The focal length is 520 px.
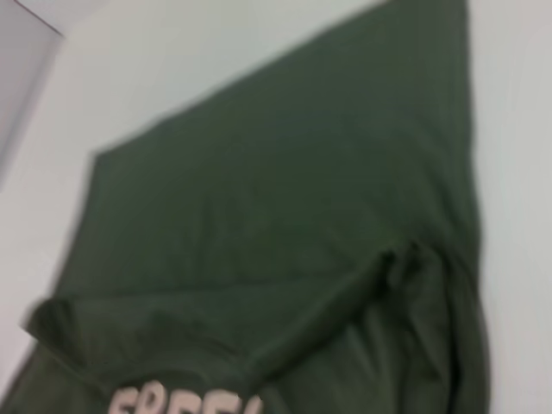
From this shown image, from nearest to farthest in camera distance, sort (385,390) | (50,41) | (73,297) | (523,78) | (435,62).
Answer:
(385,390)
(523,78)
(435,62)
(73,297)
(50,41)

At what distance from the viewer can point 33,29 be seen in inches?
46.18

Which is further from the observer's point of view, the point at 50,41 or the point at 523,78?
the point at 50,41

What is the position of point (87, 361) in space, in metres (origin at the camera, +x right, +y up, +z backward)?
(-0.190, -0.152, -0.519)

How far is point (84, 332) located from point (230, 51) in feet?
1.23

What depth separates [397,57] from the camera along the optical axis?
0.45m

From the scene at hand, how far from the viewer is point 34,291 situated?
0.69 metres

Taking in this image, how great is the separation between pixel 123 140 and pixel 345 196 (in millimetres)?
437

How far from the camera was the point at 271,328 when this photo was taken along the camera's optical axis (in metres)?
0.39

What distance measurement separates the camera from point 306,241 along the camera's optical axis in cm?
40.9

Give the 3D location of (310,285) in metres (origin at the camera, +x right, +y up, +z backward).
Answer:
(0.021, -0.057, -0.383)

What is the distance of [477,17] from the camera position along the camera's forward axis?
0.42 metres

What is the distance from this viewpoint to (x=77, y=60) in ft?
3.56

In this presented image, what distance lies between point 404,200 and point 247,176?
18.3cm

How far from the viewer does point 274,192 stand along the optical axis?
0.47 metres

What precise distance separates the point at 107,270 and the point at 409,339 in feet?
1.26

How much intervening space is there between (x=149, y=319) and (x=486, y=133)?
0.33 meters

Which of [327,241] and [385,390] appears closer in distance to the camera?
[385,390]

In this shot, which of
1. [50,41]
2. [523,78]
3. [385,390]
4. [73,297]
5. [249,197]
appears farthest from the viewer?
[50,41]

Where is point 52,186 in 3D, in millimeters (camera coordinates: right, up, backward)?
(-361, 34, -831)

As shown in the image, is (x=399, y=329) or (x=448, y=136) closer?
(x=399, y=329)

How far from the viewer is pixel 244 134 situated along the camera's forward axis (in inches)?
21.38

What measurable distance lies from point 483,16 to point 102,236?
1.544 feet
